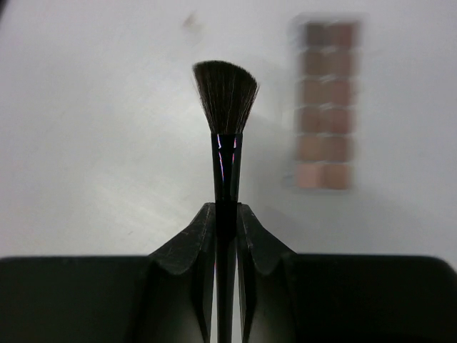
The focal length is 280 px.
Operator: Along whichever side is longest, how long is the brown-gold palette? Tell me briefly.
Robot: Best guess, 12.7 cm.
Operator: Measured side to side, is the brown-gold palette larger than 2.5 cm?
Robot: yep
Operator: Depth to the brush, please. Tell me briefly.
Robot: Estimated at 11.4 cm.
